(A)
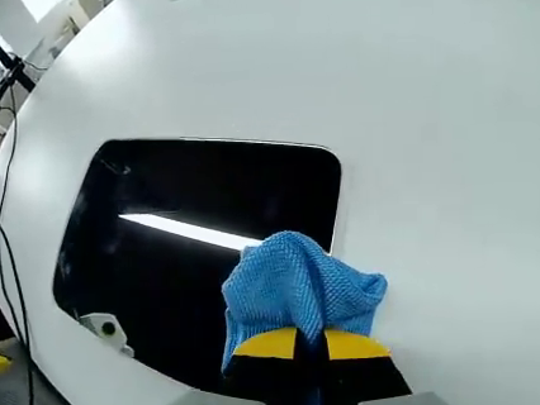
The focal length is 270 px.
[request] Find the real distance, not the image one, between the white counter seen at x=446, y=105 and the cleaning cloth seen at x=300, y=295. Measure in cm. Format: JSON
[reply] {"result_cm": 17.4}
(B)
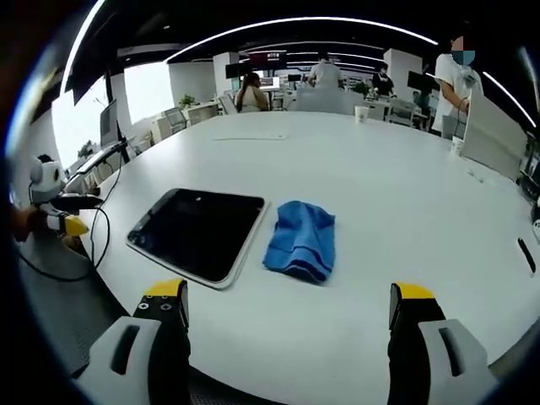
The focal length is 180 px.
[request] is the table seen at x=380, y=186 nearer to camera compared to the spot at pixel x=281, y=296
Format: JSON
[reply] {"result": false}
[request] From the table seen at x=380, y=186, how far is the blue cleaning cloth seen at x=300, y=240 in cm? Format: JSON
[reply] {"result_cm": 21.6}
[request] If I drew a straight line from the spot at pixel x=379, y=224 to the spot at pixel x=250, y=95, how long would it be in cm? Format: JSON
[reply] {"result_cm": 203.4}
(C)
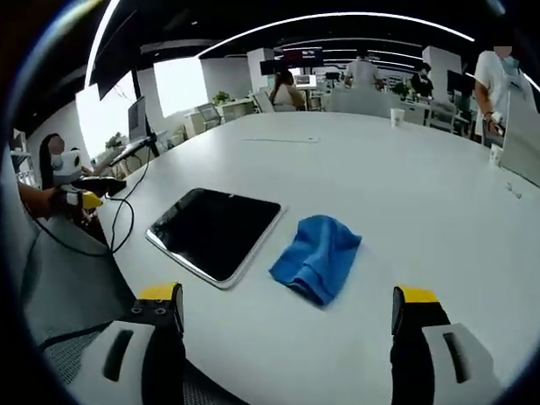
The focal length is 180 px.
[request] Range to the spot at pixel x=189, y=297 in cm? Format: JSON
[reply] {"result_cm": 18.4}
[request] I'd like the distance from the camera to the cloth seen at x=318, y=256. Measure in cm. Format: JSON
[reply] {"result_cm": 18.3}
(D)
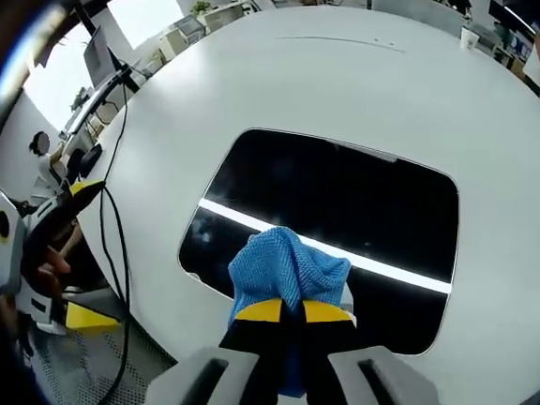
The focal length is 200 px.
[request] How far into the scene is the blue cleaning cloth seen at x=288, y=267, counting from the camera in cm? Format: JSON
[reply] {"result_cm": 9.9}
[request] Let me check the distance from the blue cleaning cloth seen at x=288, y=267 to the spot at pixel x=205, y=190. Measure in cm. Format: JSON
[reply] {"result_cm": 12.5}
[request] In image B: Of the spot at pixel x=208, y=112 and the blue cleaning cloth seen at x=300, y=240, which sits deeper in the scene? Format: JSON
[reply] {"result": "spot at pixel x=208, y=112"}
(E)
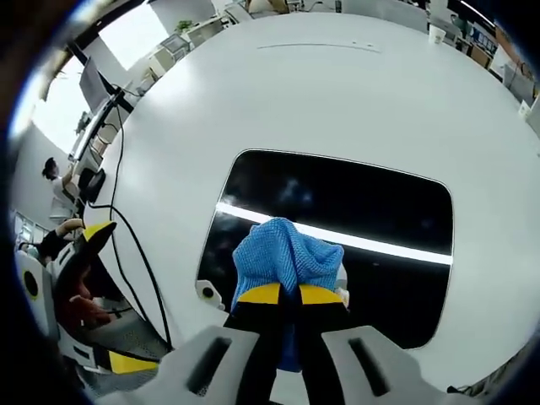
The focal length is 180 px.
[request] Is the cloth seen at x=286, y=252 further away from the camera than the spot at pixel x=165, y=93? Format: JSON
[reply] {"result": false}
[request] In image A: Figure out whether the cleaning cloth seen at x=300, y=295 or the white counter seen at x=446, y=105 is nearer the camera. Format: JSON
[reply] {"result": "cleaning cloth"}
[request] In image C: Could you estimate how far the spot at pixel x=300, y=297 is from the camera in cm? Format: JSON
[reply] {"result_cm": 16.9}
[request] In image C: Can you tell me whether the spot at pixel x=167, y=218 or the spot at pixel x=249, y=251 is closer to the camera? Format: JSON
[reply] {"result": "spot at pixel x=249, y=251"}
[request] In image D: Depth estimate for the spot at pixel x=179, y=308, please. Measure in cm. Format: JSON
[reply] {"result_cm": 14.8}
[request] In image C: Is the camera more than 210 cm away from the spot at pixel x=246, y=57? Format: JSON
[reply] {"result": true}
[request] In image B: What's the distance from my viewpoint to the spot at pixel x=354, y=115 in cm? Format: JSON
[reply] {"result_cm": 100.2}
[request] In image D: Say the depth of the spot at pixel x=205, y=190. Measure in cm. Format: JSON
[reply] {"result_cm": 18.8}
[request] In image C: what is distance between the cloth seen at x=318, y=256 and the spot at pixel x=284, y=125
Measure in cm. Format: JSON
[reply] {"result_cm": 69.2}
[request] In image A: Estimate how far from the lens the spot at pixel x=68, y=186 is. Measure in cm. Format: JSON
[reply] {"result_cm": 21.7}
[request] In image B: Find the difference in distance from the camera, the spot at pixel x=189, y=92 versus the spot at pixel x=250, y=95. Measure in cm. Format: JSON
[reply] {"result_cm": 179.7}
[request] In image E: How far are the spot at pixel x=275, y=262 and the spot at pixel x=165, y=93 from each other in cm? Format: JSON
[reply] {"result_cm": 52.8}
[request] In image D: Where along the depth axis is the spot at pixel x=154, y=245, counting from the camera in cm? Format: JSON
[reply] {"result_cm": 18.3}
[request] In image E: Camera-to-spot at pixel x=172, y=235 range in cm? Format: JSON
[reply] {"result_cm": 17.5}
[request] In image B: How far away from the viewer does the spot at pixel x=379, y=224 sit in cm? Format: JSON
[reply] {"result_cm": 22.8}
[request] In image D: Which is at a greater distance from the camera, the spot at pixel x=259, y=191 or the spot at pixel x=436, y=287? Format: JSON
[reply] {"result": "spot at pixel x=259, y=191"}
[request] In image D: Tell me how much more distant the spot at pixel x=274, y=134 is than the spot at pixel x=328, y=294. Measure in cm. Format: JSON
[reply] {"result_cm": 9.4}
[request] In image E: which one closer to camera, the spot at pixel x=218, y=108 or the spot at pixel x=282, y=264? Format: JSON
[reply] {"result": "spot at pixel x=282, y=264"}
